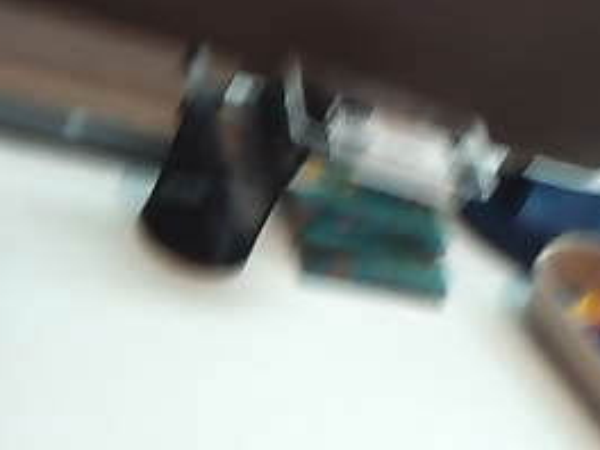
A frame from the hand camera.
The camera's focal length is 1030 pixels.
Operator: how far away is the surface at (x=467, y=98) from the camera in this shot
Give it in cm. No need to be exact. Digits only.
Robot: 93
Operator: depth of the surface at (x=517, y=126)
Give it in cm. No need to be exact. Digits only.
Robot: 96
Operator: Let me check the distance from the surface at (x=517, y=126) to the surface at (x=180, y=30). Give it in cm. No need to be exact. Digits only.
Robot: 33
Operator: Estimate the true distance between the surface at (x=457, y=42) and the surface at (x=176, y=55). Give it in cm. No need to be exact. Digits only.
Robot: 24
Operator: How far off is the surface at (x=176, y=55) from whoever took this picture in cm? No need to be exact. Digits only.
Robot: 85
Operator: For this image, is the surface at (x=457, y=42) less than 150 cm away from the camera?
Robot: Yes
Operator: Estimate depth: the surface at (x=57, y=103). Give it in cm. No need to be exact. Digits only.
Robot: 80
